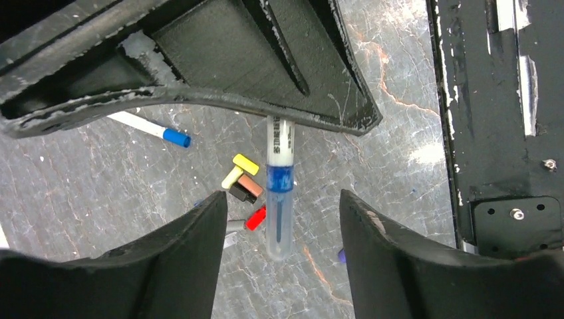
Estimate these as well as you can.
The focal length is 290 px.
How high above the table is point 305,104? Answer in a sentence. Its height is 205 mm.
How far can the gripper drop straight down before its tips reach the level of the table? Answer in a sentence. The drop is 177 mm.
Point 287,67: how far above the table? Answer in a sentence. Its height is 210 mm.
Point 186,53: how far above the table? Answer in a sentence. It's 229 mm up.
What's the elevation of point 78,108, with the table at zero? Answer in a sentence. Its height is 257 mm.
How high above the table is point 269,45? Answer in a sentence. It's 212 mm up.
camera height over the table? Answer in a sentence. The camera is at 314 mm.
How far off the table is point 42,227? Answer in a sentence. It's 0 mm up.
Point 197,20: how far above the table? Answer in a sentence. It's 226 mm up.
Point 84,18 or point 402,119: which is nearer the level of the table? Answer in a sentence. Point 402,119 is lower.
